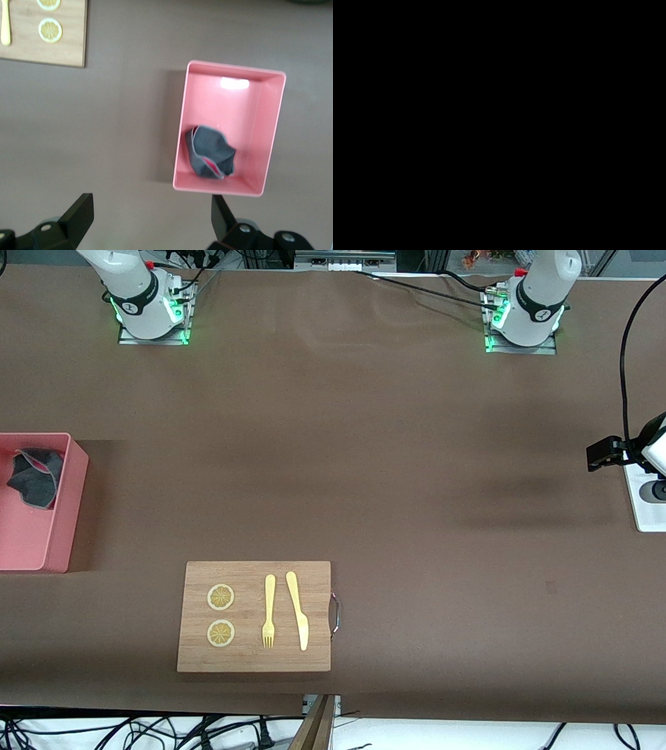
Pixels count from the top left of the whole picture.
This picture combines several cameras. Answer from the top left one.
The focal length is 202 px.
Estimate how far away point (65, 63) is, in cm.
54.6
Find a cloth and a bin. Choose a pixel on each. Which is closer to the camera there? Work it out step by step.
Cloth: at (210, 154), depth ≈ 59.5 cm
Bin: at (270, 135), depth ≈ 52.6 cm
Depths: 52.6 < 59.5
Answer: bin
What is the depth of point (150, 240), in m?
0.653
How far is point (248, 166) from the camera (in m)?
0.620
